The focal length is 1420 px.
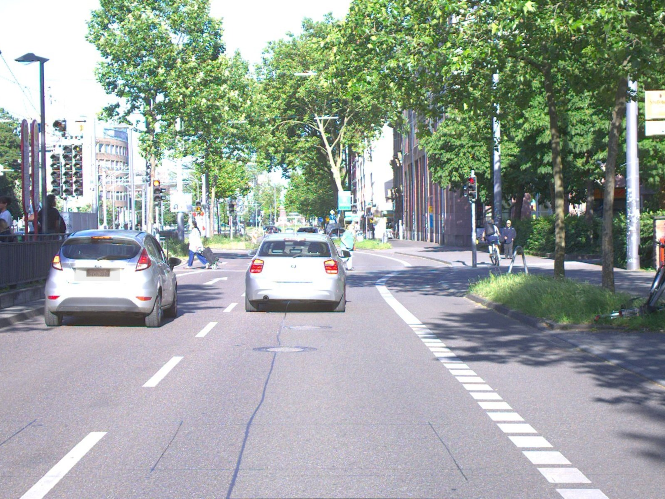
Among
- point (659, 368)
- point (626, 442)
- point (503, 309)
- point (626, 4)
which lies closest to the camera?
point (626, 442)

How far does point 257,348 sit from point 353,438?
25.3 feet

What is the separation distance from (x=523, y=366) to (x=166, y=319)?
630 centimetres

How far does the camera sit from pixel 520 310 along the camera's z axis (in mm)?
24973

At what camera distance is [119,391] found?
13.4m

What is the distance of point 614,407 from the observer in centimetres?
1243

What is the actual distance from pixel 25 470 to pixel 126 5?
1899 inches

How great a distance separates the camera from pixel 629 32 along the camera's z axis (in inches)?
1029

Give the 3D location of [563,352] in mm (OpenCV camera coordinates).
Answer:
(2919, 1293, 18042)

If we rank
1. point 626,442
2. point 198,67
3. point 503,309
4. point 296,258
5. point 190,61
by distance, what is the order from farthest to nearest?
point 190,61, point 198,67, point 503,309, point 296,258, point 626,442

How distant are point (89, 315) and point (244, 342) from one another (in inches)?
104

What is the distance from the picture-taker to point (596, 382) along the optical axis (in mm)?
14524

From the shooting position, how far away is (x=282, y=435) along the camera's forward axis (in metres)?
10.6

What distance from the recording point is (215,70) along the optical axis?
55.7m

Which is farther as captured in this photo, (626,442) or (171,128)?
(171,128)

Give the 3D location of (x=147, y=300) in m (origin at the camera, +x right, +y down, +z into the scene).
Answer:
(-2.65, 0.73, 20.39)

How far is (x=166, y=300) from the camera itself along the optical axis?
20553mm

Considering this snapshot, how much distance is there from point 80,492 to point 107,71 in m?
46.7

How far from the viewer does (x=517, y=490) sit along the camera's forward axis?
28.0ft

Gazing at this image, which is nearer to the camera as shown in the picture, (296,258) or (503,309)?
(296,258)

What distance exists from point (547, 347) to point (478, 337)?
67.2 inches

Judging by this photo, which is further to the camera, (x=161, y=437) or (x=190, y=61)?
(x=190, y=61)

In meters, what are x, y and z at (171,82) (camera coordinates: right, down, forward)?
(-6.05, -6.23, 53.59)
